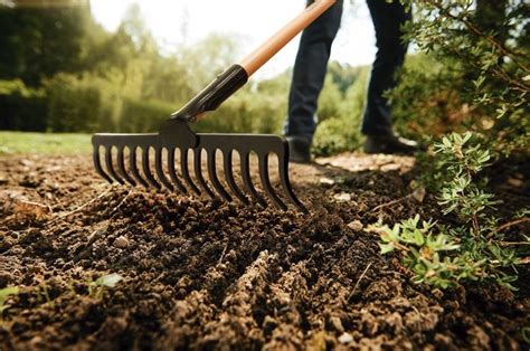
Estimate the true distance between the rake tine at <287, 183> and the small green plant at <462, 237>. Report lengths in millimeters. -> 256
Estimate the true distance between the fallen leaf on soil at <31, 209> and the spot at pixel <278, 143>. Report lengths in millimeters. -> 473
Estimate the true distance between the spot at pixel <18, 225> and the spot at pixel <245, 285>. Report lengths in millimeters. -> 445
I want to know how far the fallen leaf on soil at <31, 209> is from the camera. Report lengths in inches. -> 29.5
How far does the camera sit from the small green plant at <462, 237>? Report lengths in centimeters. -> 57.9
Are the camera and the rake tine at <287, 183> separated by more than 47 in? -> no
